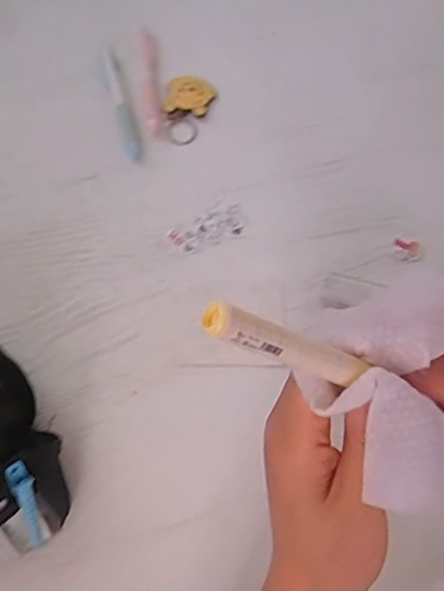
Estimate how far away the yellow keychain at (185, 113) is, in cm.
49.3
